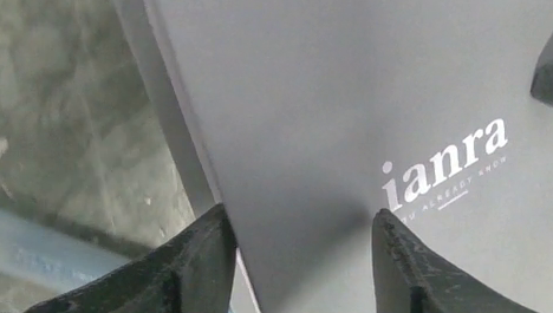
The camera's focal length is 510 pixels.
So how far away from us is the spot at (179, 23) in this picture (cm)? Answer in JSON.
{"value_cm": 10.6}
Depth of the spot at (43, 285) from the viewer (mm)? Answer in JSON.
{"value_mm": 232}
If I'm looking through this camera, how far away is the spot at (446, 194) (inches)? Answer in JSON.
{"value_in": 6.3}
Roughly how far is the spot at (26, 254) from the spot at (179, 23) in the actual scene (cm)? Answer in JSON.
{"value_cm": 16.2}
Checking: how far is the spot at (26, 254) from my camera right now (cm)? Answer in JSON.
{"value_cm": 22.6}
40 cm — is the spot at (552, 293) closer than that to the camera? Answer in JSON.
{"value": true}
